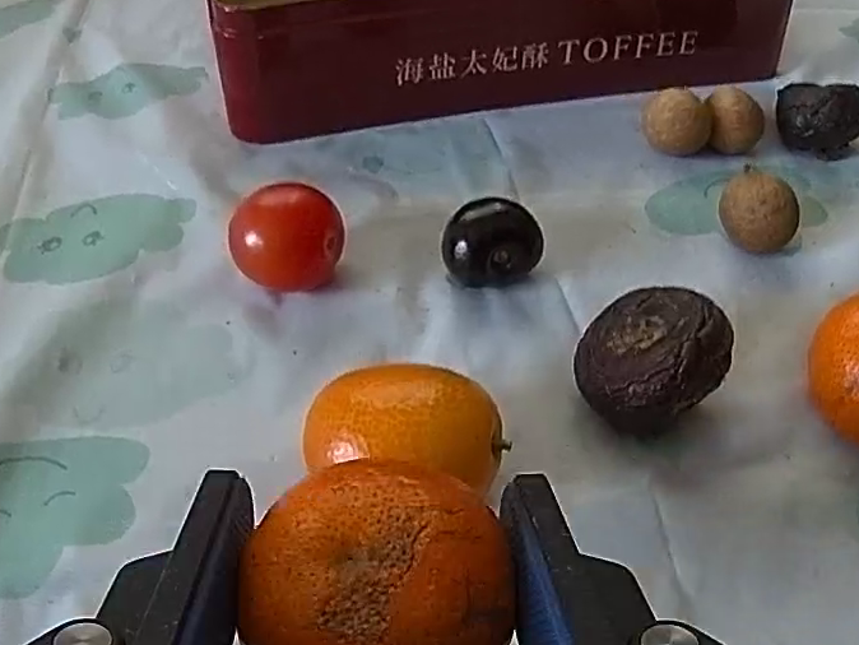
Question: Poking the red tomato seen at (287, 233) so it moves toward the image's vertical centre line: left or right side?
[A] right
[B] left
Answer: B

Question: If this photo were cropped to just its left half, would most of the red tomato seen at (287, 233) survive the crop?
[A] yes
[B] no
Answer: A

